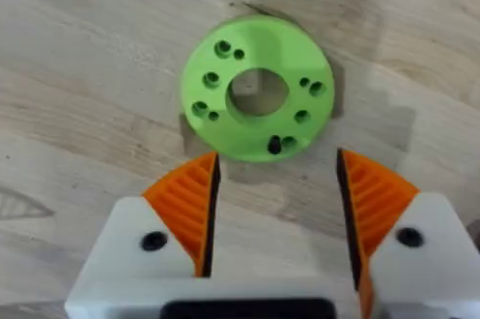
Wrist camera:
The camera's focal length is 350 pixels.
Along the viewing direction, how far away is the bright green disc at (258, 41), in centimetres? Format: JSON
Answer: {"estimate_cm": 18.8}
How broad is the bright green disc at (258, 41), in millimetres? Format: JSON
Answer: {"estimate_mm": 86}
